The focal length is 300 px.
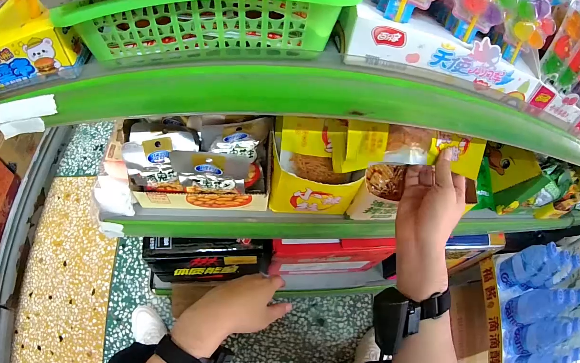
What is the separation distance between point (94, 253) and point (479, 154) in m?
1.01

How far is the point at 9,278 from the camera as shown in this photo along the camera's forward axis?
0.57 metres

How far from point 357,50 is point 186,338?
0.987ft

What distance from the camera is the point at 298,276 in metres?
0.70

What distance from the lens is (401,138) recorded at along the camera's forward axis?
0.31 meters

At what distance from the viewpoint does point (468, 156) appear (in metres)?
0.32

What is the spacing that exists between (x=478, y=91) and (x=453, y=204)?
0.13 meters

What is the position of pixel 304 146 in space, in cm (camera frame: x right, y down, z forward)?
(1.8, -4.2, 35.7)

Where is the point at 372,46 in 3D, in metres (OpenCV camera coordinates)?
(0.060, -0.093, 0.184)

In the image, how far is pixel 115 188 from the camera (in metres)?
0.36

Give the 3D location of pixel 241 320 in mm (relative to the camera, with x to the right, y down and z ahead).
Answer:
(-50, 152, 295)

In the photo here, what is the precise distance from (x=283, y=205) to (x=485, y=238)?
45.8 centimetres

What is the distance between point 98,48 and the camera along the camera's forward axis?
0.499 feet

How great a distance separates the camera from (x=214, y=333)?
26.8cm

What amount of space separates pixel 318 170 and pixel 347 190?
4.6 cm

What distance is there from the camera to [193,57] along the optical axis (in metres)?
0.18

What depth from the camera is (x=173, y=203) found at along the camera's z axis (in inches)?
15.34
